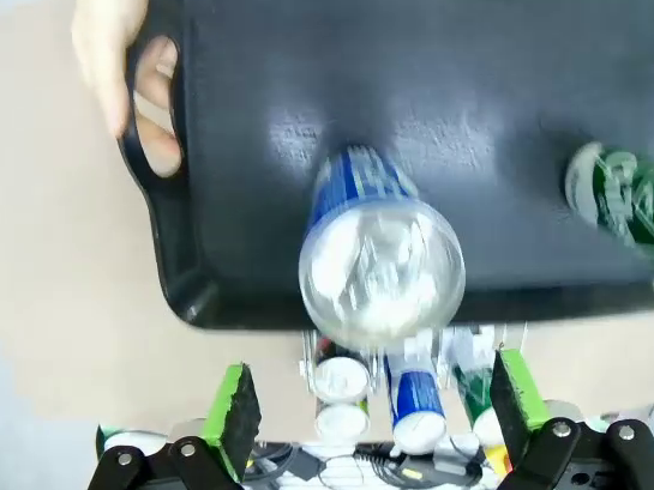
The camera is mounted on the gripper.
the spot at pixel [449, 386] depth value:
52.0 cm
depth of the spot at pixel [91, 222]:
46.0 cm
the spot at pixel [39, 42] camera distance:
38.9 cm
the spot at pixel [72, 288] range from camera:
49.1 cm
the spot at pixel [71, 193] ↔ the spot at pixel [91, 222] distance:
4.3 cm
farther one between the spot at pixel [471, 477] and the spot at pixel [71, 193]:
the spot at pixel [471, 477]
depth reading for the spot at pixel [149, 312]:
49.7 cm
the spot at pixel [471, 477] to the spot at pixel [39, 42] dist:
97.6 cm
